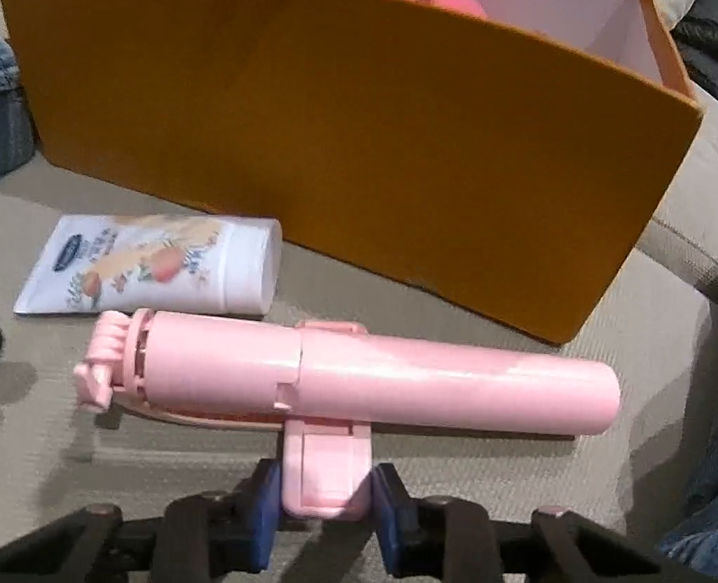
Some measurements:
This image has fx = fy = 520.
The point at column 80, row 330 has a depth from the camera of 8 inches.
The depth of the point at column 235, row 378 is 6 inches.
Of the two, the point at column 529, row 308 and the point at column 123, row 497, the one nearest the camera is the point at column 123, row 497.
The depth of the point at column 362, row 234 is 8 inches.
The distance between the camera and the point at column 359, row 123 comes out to 7 inches.
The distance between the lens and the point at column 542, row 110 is 6 inches.
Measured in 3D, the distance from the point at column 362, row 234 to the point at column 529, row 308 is 3 inches.
